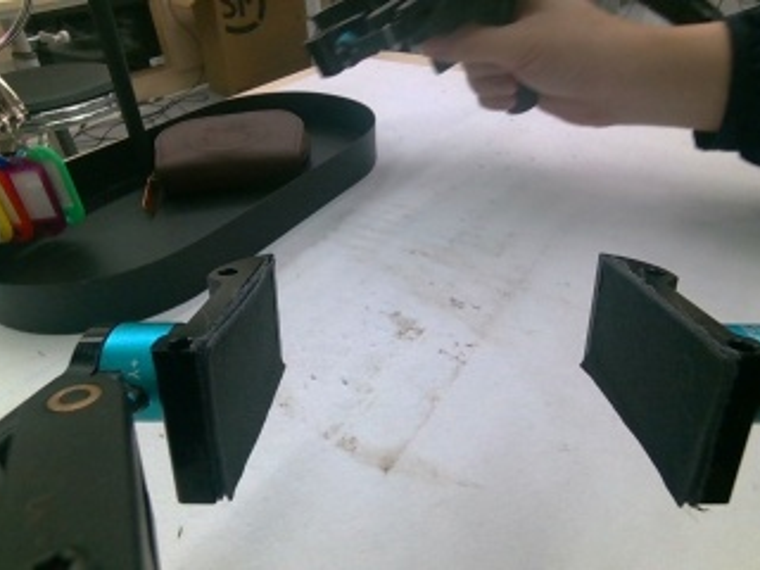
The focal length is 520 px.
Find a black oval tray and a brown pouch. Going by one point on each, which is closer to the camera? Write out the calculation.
Black oval tray: at (34, 295), depth ≈ 23.6 cm
Brown pouch: at (241, 150), depth ≈ 35.6 cm
Comparison: 23.6 < 35.6
Closer: black oval tray
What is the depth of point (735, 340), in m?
0.074
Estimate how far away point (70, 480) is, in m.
0.053
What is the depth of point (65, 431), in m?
0.061
